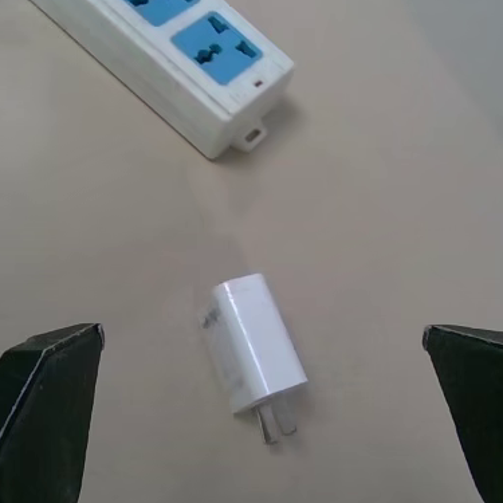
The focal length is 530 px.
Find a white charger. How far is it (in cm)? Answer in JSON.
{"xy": [254, 344], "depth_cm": 19.9}
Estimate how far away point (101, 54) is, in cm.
25.3
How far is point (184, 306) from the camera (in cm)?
23.4
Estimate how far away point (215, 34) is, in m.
0.248
